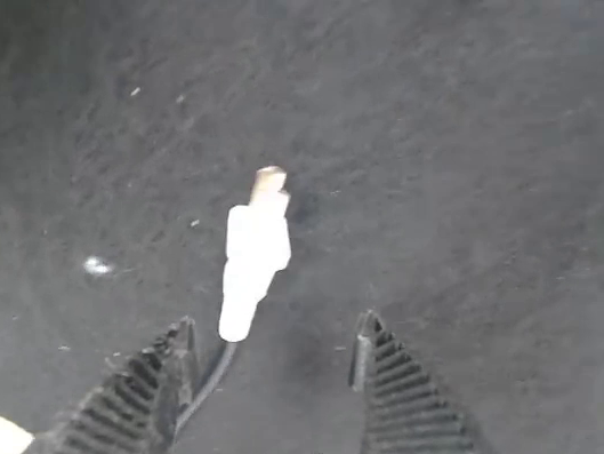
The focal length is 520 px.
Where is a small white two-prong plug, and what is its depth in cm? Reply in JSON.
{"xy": [254, 257], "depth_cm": 14.0}
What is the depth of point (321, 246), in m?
0.151
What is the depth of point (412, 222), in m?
0.148
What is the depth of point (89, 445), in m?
0.088
